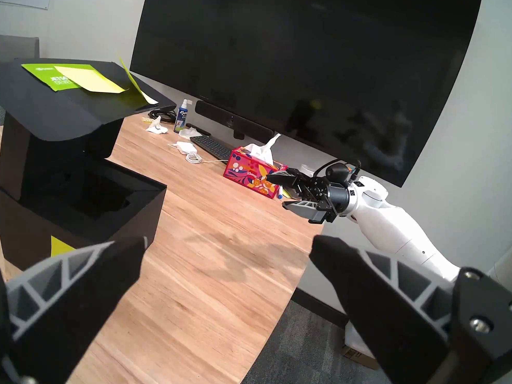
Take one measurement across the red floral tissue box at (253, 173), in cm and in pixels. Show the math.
Physical size ≈ 12.2 cm
Endpoints: (248, 187), (259, 160)
Size in pixels = √((259 − 248)² + (187 − 160)²) = 29 px
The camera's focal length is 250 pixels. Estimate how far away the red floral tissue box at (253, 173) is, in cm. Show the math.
Distance = focal length × physical size ÷ size in pixels = 250 × 12.2 ÷ 29 = 105.2 cm
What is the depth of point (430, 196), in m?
1.08
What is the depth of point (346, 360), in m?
1.23
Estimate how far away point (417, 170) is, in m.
1.09
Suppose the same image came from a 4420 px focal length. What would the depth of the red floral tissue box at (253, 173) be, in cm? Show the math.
Distance = focal length × physical size ÷ size in pixels = 4420 × 12.2 ÷ 29 = 1859.4 cm
